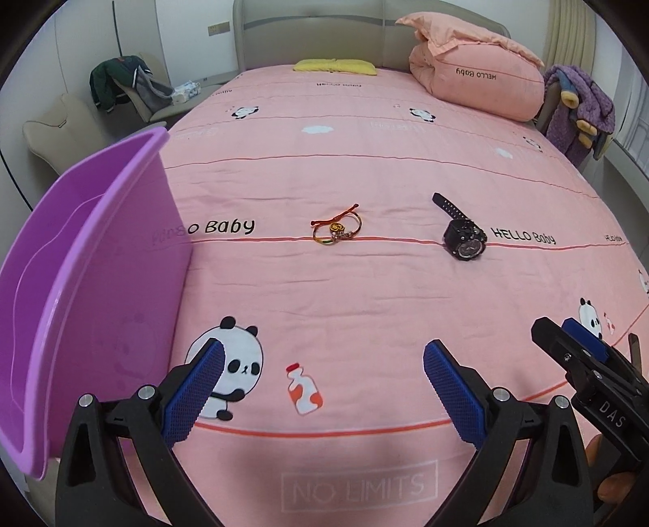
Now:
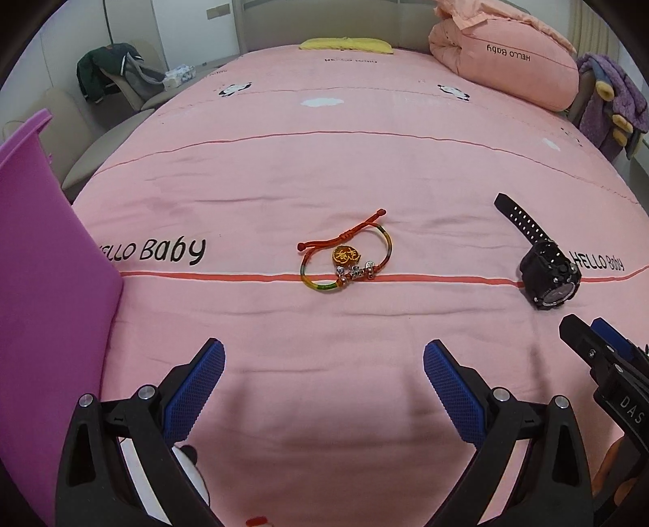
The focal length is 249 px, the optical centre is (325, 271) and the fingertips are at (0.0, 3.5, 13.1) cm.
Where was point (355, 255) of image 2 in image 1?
[341, 227]
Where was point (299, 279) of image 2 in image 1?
[313, 239]
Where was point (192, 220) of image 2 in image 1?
[242, 209]
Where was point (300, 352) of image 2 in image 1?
[316, 271]
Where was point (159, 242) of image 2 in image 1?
[219, 222]
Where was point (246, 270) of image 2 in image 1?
[282, 235]
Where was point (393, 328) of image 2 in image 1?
[363, 261]
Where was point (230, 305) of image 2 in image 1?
[274, 252]
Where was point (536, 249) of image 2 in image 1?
[453, 222]
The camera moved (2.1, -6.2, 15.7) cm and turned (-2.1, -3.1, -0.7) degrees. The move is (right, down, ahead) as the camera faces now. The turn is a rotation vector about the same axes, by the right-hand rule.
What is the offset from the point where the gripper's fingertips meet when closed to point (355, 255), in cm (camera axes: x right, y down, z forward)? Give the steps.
Match in image 1: (341, 227)
Lens distortion: small
Corrected for the turn = (341, 227) rotated by (2.1, 3.1, 0.7) degrees = (355, 218)
Shift in y = 218 - 255 = -37 px
Pixels from centre = 218 - 271 = -53 px
Depth = (focal length · move down - pixels from centre · move ahead) / shift = (249 · (-6.2) - (-53) · 15.7) / (-37) = (-1543.8 - (-832.1)) / (-37) = -711.7 / (-37) = 19.2 cm
Right of the camera = (x - centre x) · depth / focal length = (355 - 325) · 19.2 / 249 = 2.3 cm
Down from the camera = (y - centre y) · depth / focal length = (255 - 271) · 19.2 / 249 = -1.2 cm
Offset = (right, down, depth) - fingertips = (2.3, -1.2, 19.2) - (0.0, 3.5, 13.1) = (2.3, -4.7, 6.1) cm
Between the fingers? no
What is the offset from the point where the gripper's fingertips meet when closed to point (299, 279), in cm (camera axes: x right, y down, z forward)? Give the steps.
Match in image 1: (313, 239)
Lens distortion: small
Corrected for the turn = (313, 239) rotated by (2.1, 3.1, 0.7) degrees = (327, 230)
Shift in y = 230 - 279 = -49 px
Pixels from centre = 230 - 271 = -41 px
Depth = (focal length · move down - pixels from centre · move ahead) / shift = (249 · (-6.2) - (-41) · 15.7) / (-49) = (-1543.8 - (-643.7)) / (-49) = -900.1 / (-49) = 18.4 cm
Right of the camera = (x - centre x) · depth / focal length = (299 - 325) · 18.4 / 249 = -1.9 cm
Down from the camera = (y - centre y) · depth / focal length = (279 - 271) · 18.4 / 249 = 0.6 cm
Offset = (right, down, depth) - fingertips = (-1.9, 0.6, 18.4) - (0.0, 3.5, 13.1) = (-1.9, -2.9, 5.3) cm
Between the fingers? no
